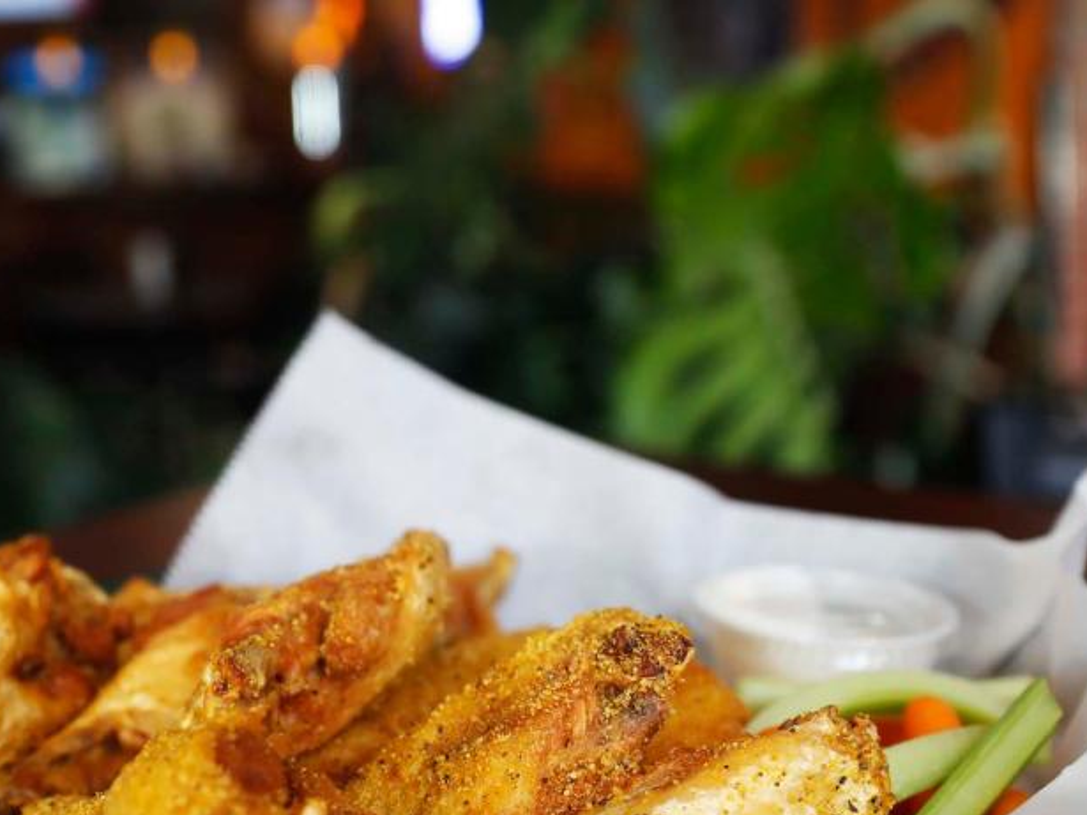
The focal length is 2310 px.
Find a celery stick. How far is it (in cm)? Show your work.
Pixel: (789, 686)
Endpoints: (736, 690), (1026, 686)
Span in the image = sqrt((1026 - 736)**2 + (690 - 686)**2) = 290 px
Physical span ~ 7.5 cm
Depth = focal length * physical span / span in the image = 2310 * 7.5 / 290 = 59.7 cm
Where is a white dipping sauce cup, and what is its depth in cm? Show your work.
Pixel: (820, 623)
Endpoints: (700, 614), (957, 626)
Span in the image = sqrt((957 - 700)**2 + (626 - 614)**2) = 257 px
Physical span ~ 6.8 cm
Depth = focal length * physical span / span in the image = 2310 * 6.8 / 257 = 61.1 cm
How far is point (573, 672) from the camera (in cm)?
49.7
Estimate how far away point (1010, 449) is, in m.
0.864
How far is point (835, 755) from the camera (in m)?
0.471
